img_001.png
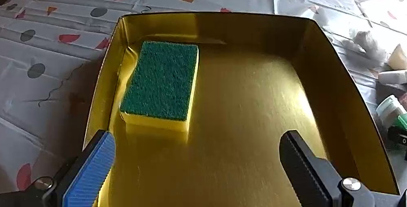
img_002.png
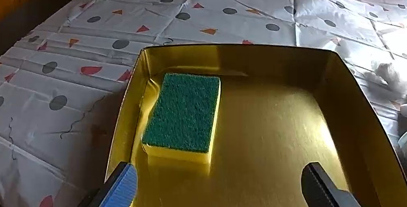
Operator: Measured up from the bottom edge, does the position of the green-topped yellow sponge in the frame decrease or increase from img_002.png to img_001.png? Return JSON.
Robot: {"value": "increase"}
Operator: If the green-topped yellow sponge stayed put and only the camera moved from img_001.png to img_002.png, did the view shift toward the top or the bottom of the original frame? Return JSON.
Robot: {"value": "the top"}
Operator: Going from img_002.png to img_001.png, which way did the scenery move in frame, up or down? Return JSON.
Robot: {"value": "up"}
